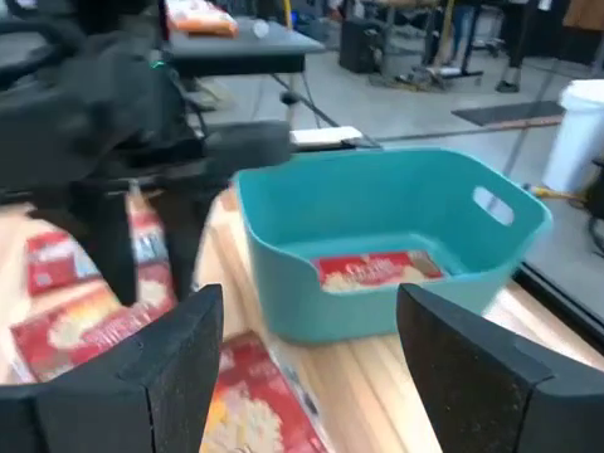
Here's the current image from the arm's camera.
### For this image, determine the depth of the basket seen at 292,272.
32.2 cm.

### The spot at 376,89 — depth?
413.3 cm.

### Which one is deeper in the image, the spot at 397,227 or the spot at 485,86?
The spot at 485,86.

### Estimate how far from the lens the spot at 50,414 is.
3.5 cm.

